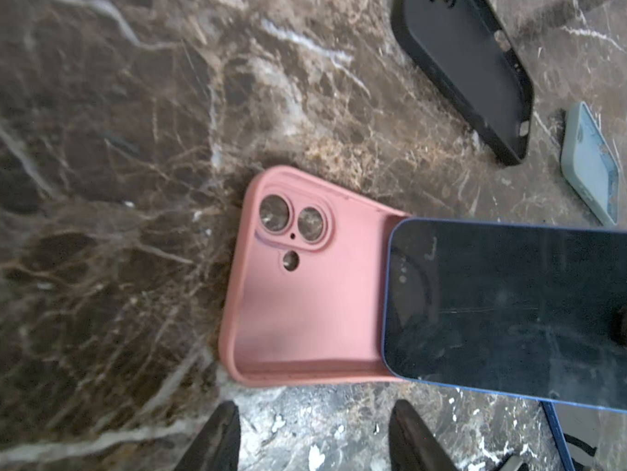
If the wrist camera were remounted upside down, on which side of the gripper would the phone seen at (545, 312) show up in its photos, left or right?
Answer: left
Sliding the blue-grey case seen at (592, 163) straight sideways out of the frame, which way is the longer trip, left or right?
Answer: left
